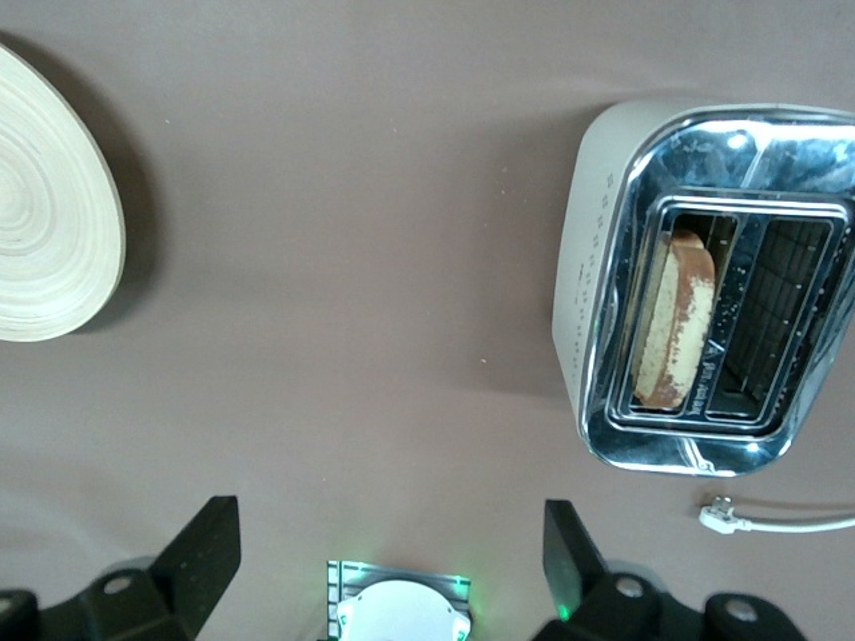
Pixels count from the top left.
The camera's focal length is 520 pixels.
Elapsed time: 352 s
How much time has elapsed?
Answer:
352 seconds
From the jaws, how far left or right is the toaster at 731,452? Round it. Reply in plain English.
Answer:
To be in line with the toaster at 731,452, the fingertips should slide 9 inches to the right.
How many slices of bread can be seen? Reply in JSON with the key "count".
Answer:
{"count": 1}
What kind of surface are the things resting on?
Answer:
A plain greyish-brown surface
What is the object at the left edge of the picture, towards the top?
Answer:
It is a round, cream-coloured object with fine circular rings, partly out of view.
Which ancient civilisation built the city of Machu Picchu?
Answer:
Machu Picchu was built by the Inca in the 15th century.
